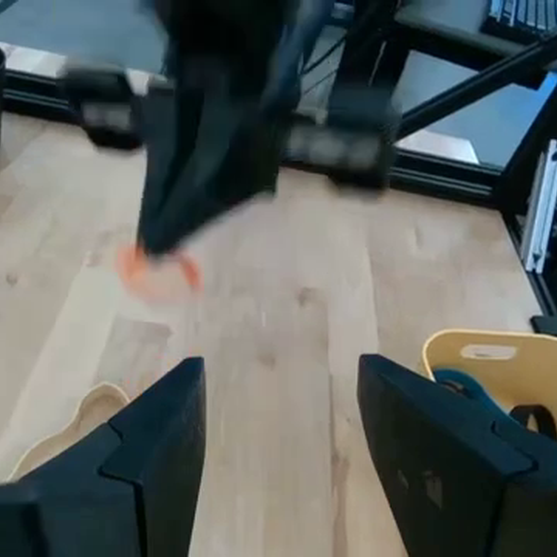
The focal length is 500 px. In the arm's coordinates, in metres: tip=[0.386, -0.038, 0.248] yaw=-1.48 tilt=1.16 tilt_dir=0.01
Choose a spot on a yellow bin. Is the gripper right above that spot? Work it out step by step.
Yellow bin: at (533, 369)
Going straight down, the gripper lands: below the picture
Offset right in the picture ≈ 0.263 m
Offset up in the picture ≈ 0.171 m
Picture right, in the arm's axes = (cos(yaw), sin(yaw)) = (cos(-1.48), sin(-1.48)) = (0.091, -0.996)
Picture up, in the arm's axes = (-sin(yaw), cos(yaw)) = (0.996, 0.091)
Move = offset right · picture right + offset up · picture up = 0.263 · (0.091, -0.996) + 0.171 · (0.996, 0.091) = (0.194, -0.246) m
New position = tip + move = (0.386, -0.038) + (0.194, -0.246) = (0.580, -0.284) m
Distance to move = √(0.194² + (-0.246)²) = 0.313 m
Lined up (within 0.02 m)? 0.313 ≥ 0.02, so no
